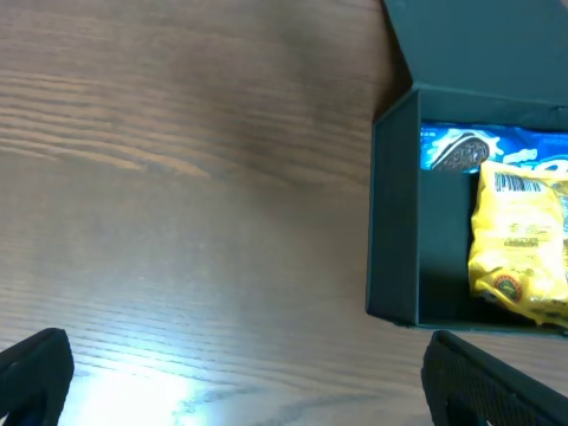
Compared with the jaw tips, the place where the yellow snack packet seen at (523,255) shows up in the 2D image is higher.
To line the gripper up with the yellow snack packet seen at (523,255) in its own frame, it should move 10 in right and 4 in down.
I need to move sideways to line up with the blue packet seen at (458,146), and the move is 7 in right.
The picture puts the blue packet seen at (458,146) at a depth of 13 in.
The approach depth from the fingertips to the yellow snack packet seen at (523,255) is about 8 in.
